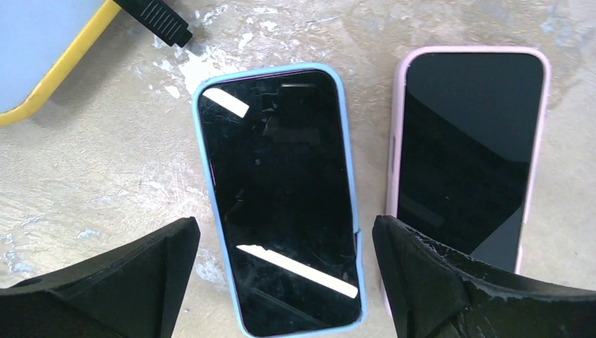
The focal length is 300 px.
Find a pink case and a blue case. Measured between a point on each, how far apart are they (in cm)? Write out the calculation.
Pink case: at (467, 148), depth ≈ 15.3 cm
Blue case: at (281, 198), depth ≈ 15.8 cm
Difference in the image plane ≈ 9.8 cm
Depth difference = 15.8 - 15.3 = 0.5 cm
Total distance = √(difference in the image plane² + depth difference²) = √(9.8² + 0.5²) = 9.8 cm
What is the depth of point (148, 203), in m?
0.171
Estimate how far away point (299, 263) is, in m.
0.166
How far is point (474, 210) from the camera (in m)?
0.160
